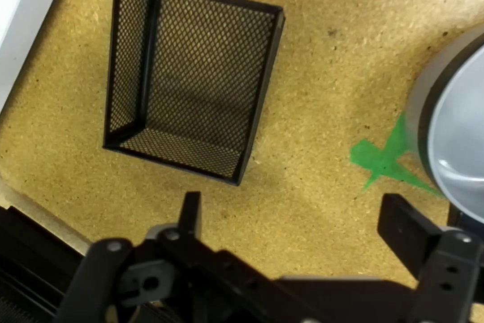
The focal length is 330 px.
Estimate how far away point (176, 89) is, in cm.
26.3
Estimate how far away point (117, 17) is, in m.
0.20
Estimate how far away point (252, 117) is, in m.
0.25
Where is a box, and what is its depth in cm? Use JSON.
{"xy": [203, 72], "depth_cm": 25.4}
